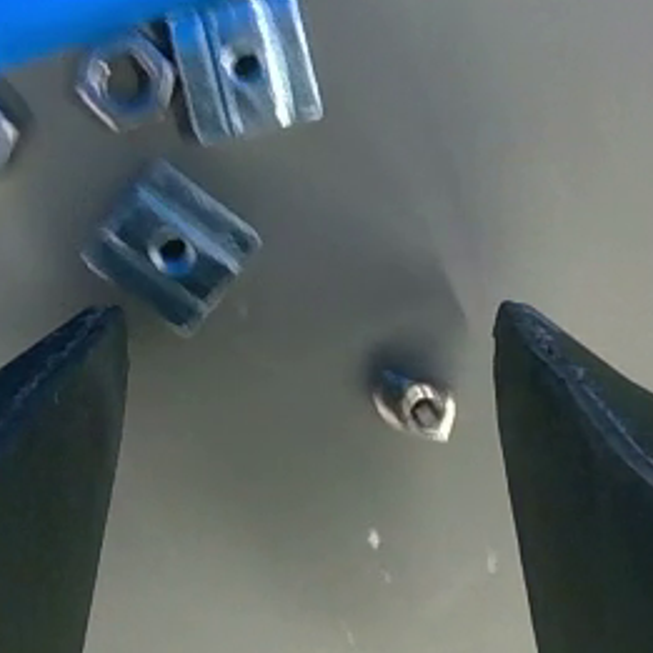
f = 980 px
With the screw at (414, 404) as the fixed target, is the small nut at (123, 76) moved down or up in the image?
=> down
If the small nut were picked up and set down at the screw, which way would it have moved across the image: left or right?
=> right
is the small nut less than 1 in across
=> yep
